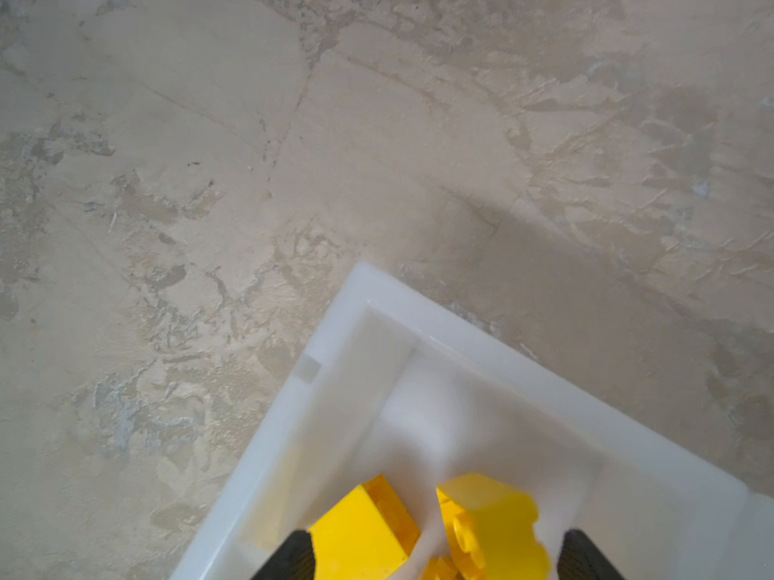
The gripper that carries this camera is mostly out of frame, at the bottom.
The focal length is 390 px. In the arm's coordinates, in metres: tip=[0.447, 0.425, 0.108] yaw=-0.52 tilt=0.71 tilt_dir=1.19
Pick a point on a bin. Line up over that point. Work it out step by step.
Bin: at (369, 285)
Going straight down, the gripper lands at: (460, 506)
Error right in the image ≈ -0.021 m
Error up in the image ≈ 0.070 m
Image right, in the arm's axes = (cos(yaw), sin(yaw)) = (cos(-0.52), sin(-0.52)) = (0.868, -0.497)
Image up, in the arm's axes = (-sin(yaw), cos(yaw)) = (0.497, 0.868)
Move = error right * image right + error up * image up = -0.021 * (0.868, -0.497) + 0.070 * (0.497, 0.868) = (0.017, 0.071) m
New position = tip + move = (0.447, 0.425) + (0.017, 0.071) = (0.464, 0.496) m
Distance to move = sqrt(0.017^2 + 0.071^2) = 0.073 m
Lined up before the move (within 0.02 m)? 0.073 >= 0.02, so no
